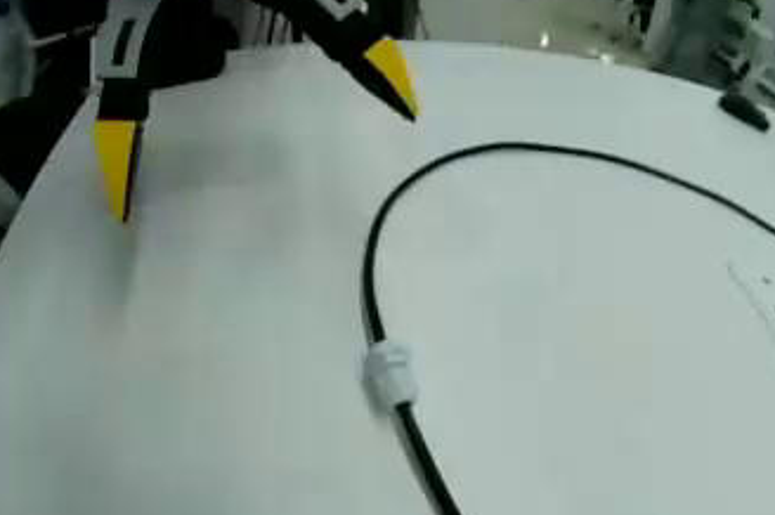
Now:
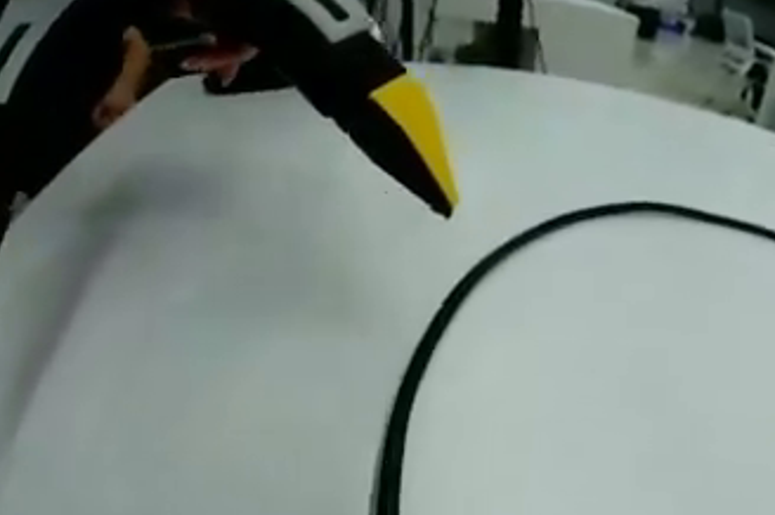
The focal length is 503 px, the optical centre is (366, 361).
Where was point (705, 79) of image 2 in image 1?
[593, 4]
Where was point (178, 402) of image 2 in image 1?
[227, 324]
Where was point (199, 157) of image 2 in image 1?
[170, 153]
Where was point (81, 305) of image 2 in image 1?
[127, 276]
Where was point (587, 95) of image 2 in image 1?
[465, 63]
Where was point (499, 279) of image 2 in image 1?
[406, 226]
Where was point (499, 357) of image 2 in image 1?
[412, 274]
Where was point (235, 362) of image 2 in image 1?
[255, 296]
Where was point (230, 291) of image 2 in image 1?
[236, 253]
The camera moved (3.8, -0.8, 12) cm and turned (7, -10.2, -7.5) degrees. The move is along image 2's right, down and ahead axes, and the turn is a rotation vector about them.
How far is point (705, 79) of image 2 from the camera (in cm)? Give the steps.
Same point in image 1: (593, 4)
Lens distortion: too large to triangulate
Depth ≈ 295.3 cm
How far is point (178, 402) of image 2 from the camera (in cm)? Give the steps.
Same point in image 1: (227, 324)
Lens distortion: too large to triangulate
Depth ≈ 16.6 cm
